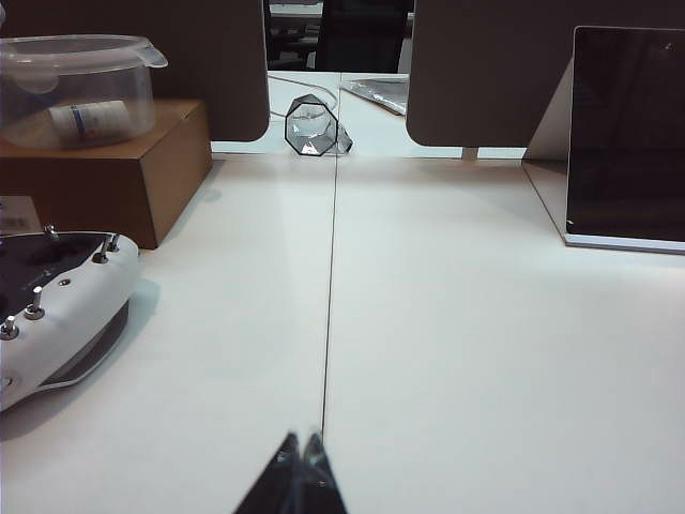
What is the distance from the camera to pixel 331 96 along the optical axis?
3.466ft

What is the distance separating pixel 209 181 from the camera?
0.63 metres

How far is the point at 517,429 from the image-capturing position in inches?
11.60

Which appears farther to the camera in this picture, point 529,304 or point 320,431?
point 529,304

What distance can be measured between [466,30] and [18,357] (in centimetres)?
60.5

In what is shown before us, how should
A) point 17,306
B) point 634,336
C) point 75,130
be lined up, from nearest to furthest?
point 17,306
point 634,336
point 75,130

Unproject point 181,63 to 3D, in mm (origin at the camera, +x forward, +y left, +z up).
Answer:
(626, 218, 249)

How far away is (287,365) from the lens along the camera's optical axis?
337mm

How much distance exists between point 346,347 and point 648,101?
17.10 inches

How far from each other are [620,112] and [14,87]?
1.929 ft

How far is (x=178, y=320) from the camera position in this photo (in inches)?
14.84

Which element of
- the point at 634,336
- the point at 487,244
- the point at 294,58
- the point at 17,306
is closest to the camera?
the point at 17,306

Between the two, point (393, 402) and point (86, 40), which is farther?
point (86, 40)

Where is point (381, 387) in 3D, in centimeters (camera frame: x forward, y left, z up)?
(32.1, -2.0, -8.5)

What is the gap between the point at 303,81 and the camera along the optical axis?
118.1 cm

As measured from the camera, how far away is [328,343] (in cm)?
35.8

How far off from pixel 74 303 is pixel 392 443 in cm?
20.8

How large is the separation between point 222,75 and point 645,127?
0.51m

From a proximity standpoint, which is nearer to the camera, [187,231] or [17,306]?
[17,306]

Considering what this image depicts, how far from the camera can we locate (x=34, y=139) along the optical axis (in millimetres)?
438

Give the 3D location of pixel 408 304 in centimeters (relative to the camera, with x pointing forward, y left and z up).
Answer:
(40.3, -4.7, -3.9)

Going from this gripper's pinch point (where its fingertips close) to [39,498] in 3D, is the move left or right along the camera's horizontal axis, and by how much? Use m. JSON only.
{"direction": "left", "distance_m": 0.150}

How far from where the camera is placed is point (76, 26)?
0.59 meters

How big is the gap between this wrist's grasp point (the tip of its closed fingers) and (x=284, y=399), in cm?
22.3

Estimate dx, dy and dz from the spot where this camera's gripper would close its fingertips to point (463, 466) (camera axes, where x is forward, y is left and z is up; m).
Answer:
(0.177, -0.072, -0.078)

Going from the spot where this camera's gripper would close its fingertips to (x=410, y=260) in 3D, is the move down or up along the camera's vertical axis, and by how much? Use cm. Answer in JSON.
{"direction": "up", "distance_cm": 3.6}

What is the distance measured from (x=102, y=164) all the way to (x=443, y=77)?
450mm
